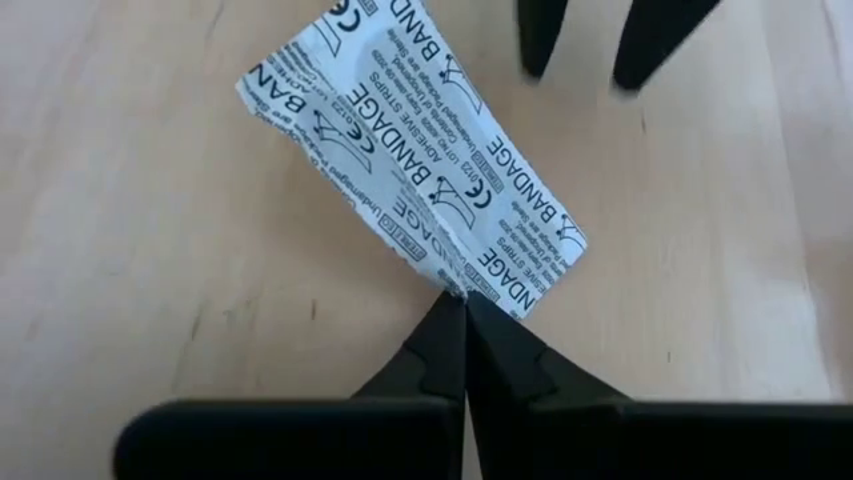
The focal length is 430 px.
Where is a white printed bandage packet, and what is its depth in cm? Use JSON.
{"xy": [363, 88], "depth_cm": 9.2}
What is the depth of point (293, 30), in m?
0.120
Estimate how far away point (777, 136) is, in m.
0.178
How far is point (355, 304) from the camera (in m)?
0.105
